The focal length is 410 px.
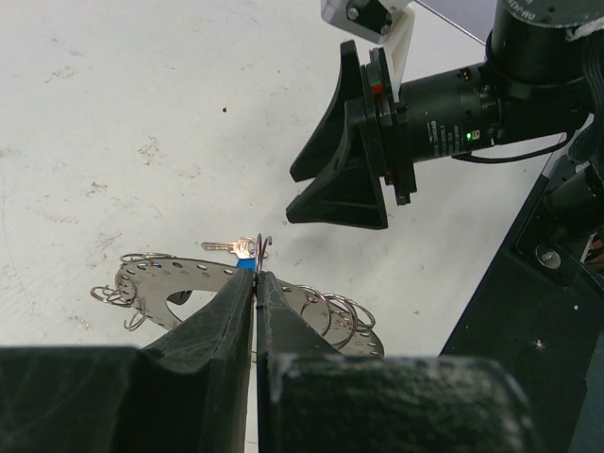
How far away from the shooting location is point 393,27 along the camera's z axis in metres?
0.234

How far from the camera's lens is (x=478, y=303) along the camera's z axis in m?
0.429

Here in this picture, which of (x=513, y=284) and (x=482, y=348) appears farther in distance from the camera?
(x=513, y=284)

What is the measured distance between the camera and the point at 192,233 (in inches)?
15.10

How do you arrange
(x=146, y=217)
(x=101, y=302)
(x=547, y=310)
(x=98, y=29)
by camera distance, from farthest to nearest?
(x=98, y=29), (x=547, y=310), (x=146, y=217), (x=101, y=302)

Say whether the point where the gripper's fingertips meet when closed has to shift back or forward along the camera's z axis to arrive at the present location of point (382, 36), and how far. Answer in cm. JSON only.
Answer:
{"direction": "forward", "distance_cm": 9.0}

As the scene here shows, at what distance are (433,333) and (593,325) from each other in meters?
0.187

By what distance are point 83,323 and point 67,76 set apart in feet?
0.930

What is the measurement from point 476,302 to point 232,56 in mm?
405

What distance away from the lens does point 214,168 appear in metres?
0.426

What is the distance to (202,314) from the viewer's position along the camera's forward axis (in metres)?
0.097

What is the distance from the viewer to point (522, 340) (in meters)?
0.419

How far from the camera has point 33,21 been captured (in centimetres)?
46.0

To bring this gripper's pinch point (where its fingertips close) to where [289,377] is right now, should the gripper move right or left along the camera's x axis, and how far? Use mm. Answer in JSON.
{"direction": "right", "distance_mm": 16}

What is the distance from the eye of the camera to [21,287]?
0.320 meters

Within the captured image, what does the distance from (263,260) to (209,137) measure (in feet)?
0.507

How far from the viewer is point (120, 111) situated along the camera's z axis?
1.409 feet

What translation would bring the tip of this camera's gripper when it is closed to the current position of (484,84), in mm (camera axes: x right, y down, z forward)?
(129, -106, 112)

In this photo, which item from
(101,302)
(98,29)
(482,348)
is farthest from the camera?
(98,29)

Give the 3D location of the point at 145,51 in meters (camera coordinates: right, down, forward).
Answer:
(-0.190, -0.212, 0.481)

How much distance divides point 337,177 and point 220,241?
14.8cm

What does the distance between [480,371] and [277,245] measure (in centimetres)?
37.0

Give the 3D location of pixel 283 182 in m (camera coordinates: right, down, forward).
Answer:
(-0.021, -0.047, 0.439)

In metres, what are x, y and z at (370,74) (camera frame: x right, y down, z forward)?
(0.042, -0.094, 0.257)

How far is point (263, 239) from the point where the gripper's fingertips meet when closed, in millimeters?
253

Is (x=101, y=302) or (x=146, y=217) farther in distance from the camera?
(x=146, y=217)

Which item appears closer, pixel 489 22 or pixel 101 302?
pixel 101 302
